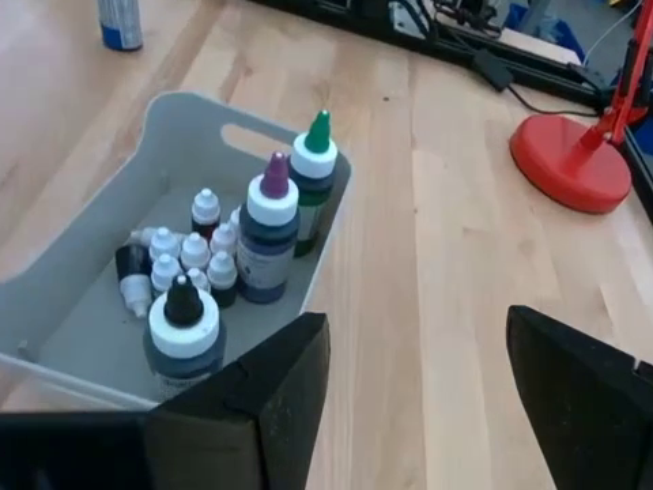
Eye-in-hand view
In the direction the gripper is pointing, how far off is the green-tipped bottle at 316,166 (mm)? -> 170 millimetres.
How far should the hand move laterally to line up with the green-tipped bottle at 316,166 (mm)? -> Left: 48 millimetres.
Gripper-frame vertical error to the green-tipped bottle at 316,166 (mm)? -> Up: 9 millimetres.
